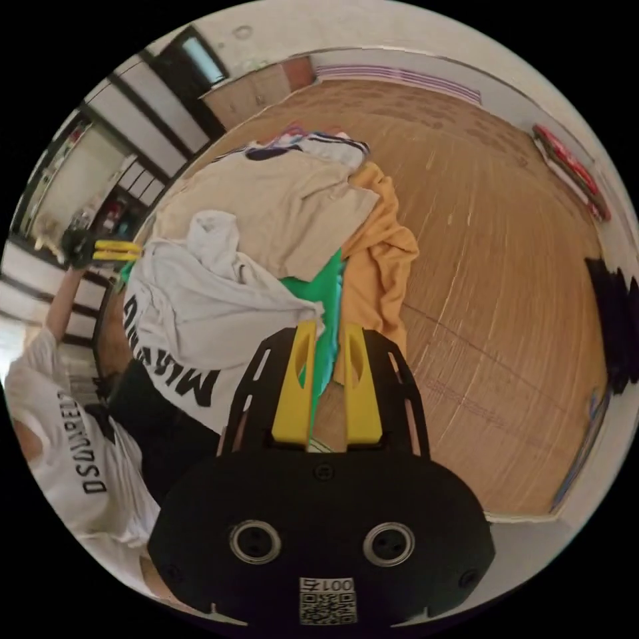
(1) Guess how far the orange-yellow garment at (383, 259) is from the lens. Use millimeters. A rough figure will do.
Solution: 279 mm
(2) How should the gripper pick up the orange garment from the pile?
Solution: Pinch a loose fold and lift it slowly so that it doesn't drag the other clothes along.
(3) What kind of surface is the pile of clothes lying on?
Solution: The clothes are lying on a broad, light brown surface with a wood-like look.
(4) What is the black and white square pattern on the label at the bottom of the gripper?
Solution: A QR code
